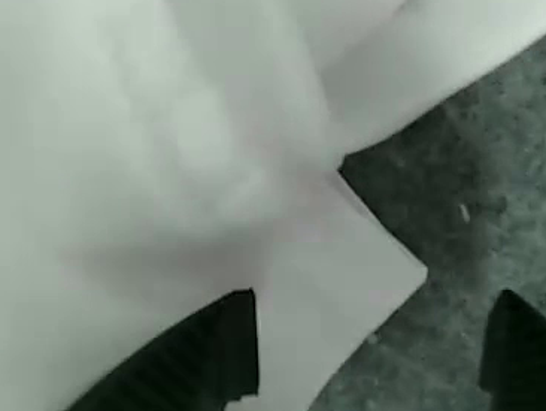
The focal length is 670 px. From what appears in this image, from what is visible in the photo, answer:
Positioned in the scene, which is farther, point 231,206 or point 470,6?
point 231,206

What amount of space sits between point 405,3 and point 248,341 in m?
0.07

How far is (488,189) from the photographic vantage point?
129mm

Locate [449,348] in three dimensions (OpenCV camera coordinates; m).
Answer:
(0.037, 0.030, 0.139)

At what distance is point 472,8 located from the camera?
0.384 ft

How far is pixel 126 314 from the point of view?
0.15 metres

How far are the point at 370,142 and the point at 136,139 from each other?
0.05 m

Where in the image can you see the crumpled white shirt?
[120,60]

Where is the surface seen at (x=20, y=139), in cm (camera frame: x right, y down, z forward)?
(-5.3, -1.4, 14.2)

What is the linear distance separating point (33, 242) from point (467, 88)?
9.6 cm

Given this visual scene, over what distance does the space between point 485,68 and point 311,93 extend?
0.03m

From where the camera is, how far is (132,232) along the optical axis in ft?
0.48

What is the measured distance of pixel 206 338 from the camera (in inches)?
5.32

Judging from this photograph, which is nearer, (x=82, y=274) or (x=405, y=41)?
(x=405, y=41)

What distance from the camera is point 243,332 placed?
142mm

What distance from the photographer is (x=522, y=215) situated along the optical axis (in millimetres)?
130

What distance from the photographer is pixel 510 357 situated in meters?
0.12
